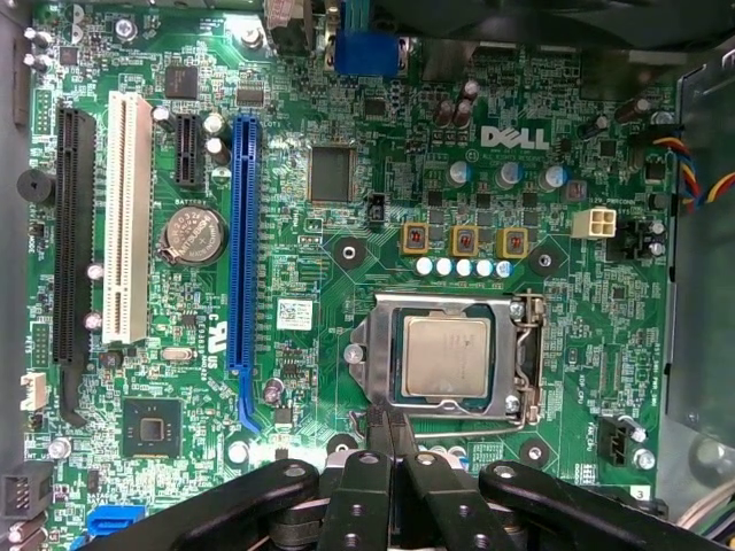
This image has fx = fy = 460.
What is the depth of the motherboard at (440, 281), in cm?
17.8
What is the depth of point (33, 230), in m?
0.168
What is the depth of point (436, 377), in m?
0.171
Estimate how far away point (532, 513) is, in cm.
9.7
